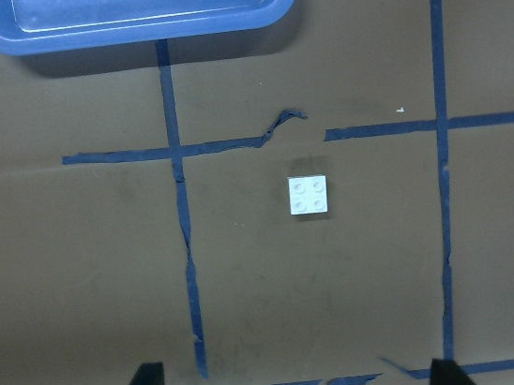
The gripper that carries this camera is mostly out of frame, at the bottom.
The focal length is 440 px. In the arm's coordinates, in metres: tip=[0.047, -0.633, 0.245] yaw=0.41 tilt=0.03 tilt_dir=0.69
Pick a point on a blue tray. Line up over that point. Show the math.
Blue tray: pixel (15, 22)
Going straight down, the gripper lands at: (269, 250)
Gap right in the image ≈ -0.212 m
Gap up in the image ≈ 0.205 m
Image right, in the arm's axes = (cos(yaw), sin(yaw)) = (cos(0.41), sin(0.41)) = (0.917, 0.399)
Image up, in the arm's axes = (-sin(yaw), cos(yaw)) = (-0.399, 0.917)
Move = gap right * image right + gap up * image up = -0.212 * (0.917, 0.399) + 0.205 * (-0.399, 0.917) = (-0.276, 0.103) m
Target = tip + move = (0.047, -0.633) + (-0.276, 0.103) = (-0.229, -0.530) m
Distance to move = sqrt((-0.276)^2 + 0.103^2) = 0.295 m
Lined up to begin with (within 0.02 m)? 0.295 >= 0.02, so no
